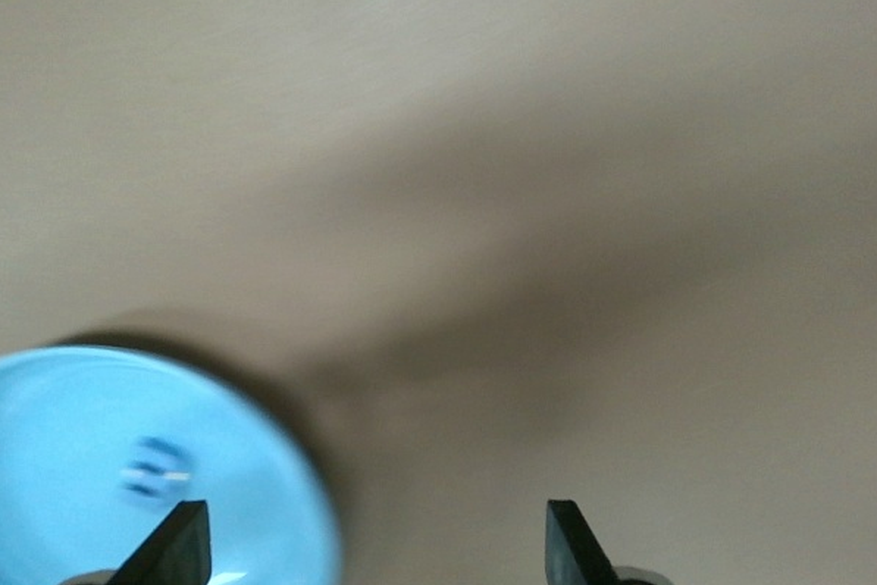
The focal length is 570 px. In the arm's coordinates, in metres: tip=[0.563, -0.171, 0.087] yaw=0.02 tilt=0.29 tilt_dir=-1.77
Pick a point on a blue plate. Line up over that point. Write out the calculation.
Blue plate: at (30, 424)
Where the gripper would land: (405, 360)
Error right in the image: about -0.179 m
Error up in the image: about -0.032 m
Image right, in the arm's axes = (cos(yaw), sin(yaw)) = (cos(0.02), sin(0.02)) = (1.000, 0.020)
Image up, in the arm's axes = (-sin(yaw), cos(yaw)) = (-0.020, 1.000)
Move = error right * image right + error up * image up = -0.179 * (1.000, 0.020) + (-0.032) * (-0.020, 1.000) = (-0.178, -0.036) m
New position = tip + move = (0.563, -0.171) + (-0.178, -0.036) = (0.385, -0.207) m
Length of the move = sqrt((-0.178)^2 + (-0.036)^2) = 0.182 m
Lined up before moving (within 0.02 m)? 0.182 >= 0.02, so no
